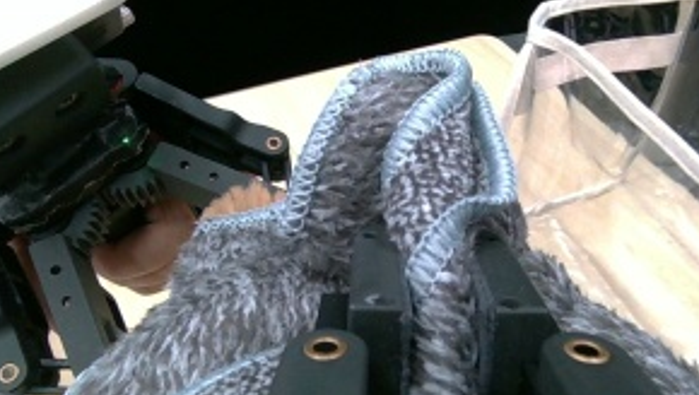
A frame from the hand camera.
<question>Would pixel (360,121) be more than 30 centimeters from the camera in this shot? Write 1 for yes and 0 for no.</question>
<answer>0</answer>
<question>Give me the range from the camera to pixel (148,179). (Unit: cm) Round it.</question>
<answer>Pixel (148,179) sits about 17 centimeters away.</answer>
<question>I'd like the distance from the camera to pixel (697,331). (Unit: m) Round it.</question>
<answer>Close to 0.40 meters.</answer>
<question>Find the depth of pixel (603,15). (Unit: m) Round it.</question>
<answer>Somewhere near 0.38 meters.</answer>
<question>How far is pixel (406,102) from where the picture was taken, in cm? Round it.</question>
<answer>Close to 12 centimeters.</answer>
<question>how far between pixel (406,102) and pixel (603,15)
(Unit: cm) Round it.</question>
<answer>It's about 34 centimeters.</answer>
